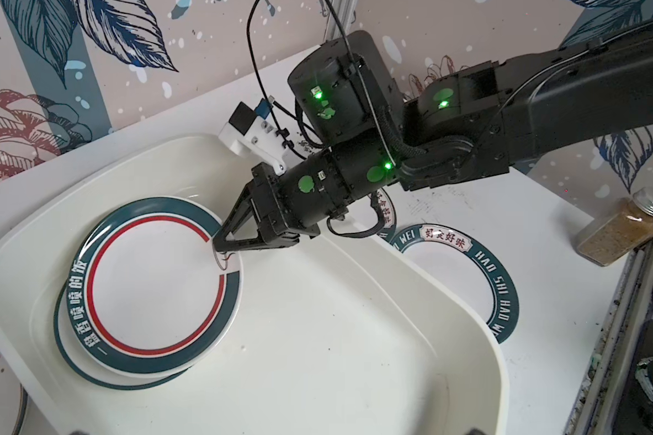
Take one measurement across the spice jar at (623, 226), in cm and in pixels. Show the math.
True size ≈ 5.5 cm
Opposite edges: (614, 212), (636, 245)
Size in the image = √((636 − 614)² + (245 − 212)²) = 40 px
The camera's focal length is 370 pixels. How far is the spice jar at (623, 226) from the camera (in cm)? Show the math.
Distance from the camera = focal length × true size / size in the image = 370 × 5.5 / 40 = 50.9 cm
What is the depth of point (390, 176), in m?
0.326
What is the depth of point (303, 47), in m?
0.857
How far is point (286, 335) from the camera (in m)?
0.436
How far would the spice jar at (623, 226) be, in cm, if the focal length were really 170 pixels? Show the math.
Distance from the camera = focal length × true size / size in the image = 170 × 5.5 / 40 = 23.4 cm
